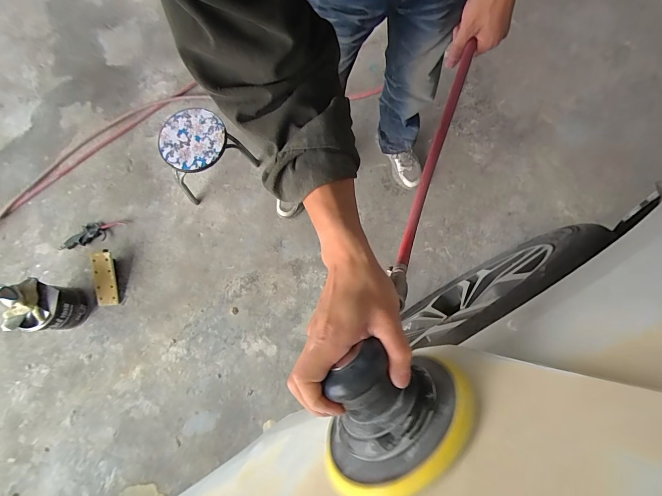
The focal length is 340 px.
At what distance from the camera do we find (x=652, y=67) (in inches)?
51.66

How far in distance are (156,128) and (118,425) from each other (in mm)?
1101

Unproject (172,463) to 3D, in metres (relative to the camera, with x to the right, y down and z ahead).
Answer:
(-0.521, 0.706, 1.105)

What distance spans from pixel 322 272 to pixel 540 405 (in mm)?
1008

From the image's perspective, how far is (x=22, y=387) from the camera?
1.155 metres

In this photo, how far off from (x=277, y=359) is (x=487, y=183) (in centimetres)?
100.6

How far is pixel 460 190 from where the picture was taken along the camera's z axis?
1.264 meters

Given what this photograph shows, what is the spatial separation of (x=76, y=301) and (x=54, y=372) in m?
0.265

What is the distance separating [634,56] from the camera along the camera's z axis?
1.323 meters

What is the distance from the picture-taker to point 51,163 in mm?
1285

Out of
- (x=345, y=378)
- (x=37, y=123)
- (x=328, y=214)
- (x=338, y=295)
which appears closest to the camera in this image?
(x=345, y=378)

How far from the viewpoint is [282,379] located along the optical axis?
3.787 ft

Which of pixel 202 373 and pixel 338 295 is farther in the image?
pixel 202 373

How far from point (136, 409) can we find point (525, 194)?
158.0 centimetres

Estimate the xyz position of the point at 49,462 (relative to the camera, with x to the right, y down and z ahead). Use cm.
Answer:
(-91.4, 69.8, 109.4)

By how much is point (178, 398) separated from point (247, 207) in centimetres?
71.1

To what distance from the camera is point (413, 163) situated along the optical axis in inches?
48.41

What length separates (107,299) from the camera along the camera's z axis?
3.961 feet

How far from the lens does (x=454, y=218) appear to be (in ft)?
4.109

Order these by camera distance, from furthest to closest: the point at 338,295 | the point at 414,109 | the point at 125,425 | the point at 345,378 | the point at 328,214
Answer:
1. the point at 125,425
2. the point at 414,109
3. the point at 328,214
4. the point at 338,295
5. the point at 345,378

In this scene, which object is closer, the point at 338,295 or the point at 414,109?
the point at 338,295

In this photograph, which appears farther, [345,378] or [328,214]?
[328,214]

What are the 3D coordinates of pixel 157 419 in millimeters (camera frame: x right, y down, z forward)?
(-582, 574, 1128)
